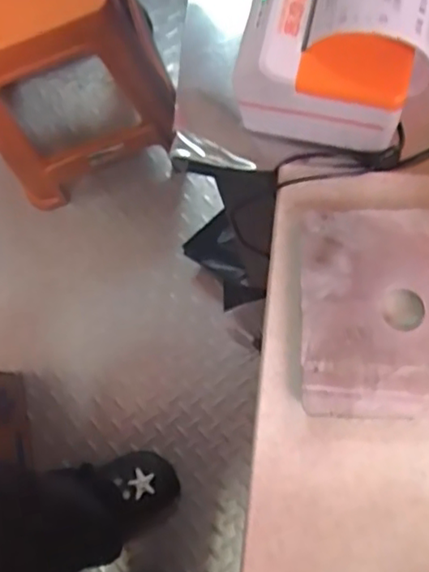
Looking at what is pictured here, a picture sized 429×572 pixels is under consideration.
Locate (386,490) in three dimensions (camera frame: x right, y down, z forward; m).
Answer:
(0.121, 0.143, 0.431)

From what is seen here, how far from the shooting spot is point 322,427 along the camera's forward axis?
17.64 inches

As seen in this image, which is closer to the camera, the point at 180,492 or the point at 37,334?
the point at 180,492

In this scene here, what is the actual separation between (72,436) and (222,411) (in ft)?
1.003

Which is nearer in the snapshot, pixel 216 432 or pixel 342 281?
pixel 342 281

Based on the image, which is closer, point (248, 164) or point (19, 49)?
point (248, 164)

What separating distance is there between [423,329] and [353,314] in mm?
51

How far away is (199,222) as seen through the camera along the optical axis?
1289mm

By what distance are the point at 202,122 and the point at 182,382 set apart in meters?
0.806

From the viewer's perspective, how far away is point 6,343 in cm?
133.4

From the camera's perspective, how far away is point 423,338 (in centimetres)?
43.8

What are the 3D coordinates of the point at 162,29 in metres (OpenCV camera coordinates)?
(-0.108, -0.548, 1.371)

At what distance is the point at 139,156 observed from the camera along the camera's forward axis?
4.207 ft

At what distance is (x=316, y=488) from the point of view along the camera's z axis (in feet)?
1.446

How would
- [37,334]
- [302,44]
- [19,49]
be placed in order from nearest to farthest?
1. [302,44]
2. [19,49]
3. [37,334]

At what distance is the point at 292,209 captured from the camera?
0.472 metres

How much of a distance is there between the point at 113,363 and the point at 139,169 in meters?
0.397

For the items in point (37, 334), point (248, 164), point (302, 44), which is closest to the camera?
point (302, 44)

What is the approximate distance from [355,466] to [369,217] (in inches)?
7.03

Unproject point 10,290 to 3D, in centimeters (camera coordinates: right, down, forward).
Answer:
(-41.9, 1.1, 135.4)

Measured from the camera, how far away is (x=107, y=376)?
4.197 feet

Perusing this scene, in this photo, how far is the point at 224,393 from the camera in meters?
1.235

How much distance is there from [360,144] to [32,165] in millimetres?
922
